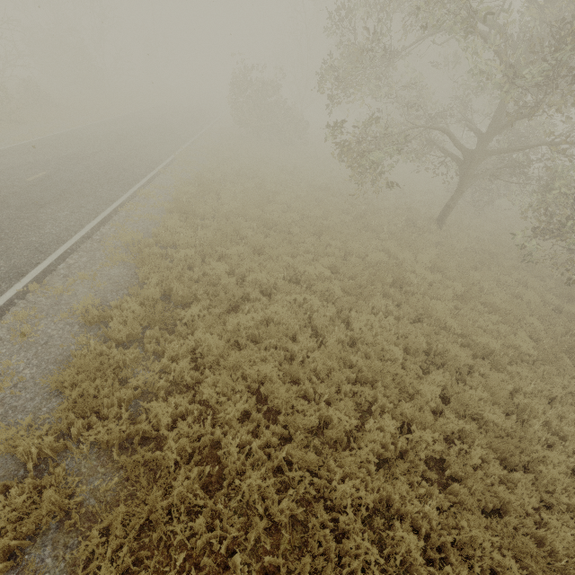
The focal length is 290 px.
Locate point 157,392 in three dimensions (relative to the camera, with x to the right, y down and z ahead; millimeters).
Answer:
(-2508, 2022, 5555)

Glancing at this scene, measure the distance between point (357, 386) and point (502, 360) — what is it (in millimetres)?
4186

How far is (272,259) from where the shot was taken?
33.7 feet

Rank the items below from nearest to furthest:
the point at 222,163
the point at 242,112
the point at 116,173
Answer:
the point at 116,173, the point at 222,163, the point at 242,112

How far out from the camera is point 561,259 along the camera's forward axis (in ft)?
42.9

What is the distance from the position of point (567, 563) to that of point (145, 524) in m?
6.20

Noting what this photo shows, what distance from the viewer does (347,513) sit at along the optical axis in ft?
14.9

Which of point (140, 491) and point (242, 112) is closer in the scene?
point (140, 491)

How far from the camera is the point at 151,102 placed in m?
35.0

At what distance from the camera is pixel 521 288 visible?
10.4 meters

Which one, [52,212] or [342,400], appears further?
[52,212]

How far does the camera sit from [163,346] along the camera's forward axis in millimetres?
6145

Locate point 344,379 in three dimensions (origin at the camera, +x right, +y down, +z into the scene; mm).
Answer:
(1240, 2002, 6250)

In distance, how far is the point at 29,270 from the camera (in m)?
7.37

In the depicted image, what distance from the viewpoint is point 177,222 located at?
32.8ft

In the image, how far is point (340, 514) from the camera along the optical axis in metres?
4.30

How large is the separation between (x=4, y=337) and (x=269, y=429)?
572 cm

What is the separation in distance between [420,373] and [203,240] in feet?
25.6

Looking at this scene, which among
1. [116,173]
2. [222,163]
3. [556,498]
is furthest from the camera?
[222,163]

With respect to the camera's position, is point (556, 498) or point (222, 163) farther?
point (222, 163)

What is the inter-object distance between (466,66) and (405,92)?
5434 mm
